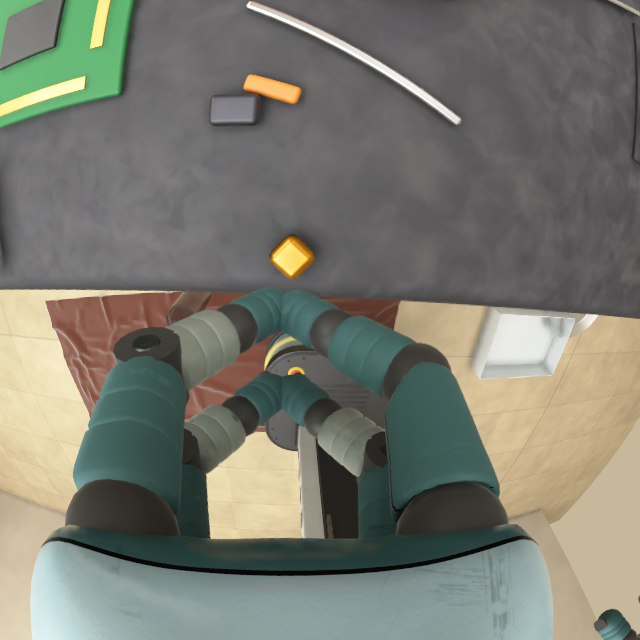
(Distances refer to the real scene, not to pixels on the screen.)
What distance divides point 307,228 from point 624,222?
1.410 feet

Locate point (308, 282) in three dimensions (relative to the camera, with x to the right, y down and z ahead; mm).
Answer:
(-11, -36, 315)

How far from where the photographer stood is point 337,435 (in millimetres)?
105

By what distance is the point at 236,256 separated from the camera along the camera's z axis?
29.6cm

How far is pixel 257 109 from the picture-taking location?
8.91 inches

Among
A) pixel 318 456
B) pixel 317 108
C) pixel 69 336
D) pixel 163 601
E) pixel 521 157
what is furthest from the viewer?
pixel 69 336

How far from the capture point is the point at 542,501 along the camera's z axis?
2140 mm

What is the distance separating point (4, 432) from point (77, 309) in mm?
1392

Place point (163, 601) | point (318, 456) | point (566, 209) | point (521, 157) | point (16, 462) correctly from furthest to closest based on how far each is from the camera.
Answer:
point (16, 462) > point (318, 456) > point (566, 209) > point (521, 157) > point (163, 601)

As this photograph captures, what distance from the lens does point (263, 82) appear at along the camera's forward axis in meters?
0.22

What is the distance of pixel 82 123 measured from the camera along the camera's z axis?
0.715 feet

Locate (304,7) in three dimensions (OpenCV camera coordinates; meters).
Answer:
(-0.013, -0.270, 0.194)

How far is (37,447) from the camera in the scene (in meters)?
1.42

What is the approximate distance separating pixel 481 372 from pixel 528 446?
0.98m

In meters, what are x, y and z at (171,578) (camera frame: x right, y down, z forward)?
(-0.016, 0.027, 0.025)

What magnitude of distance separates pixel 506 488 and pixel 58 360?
281.2 centimetres

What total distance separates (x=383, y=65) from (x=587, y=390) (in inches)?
84.41

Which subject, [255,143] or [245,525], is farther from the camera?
[245,525]

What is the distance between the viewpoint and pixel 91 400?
1262 mm

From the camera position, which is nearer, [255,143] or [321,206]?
[255,143]

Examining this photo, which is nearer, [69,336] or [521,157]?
[521,157]

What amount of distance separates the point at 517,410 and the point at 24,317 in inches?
96.58

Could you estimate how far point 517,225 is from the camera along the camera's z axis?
0.30 meters
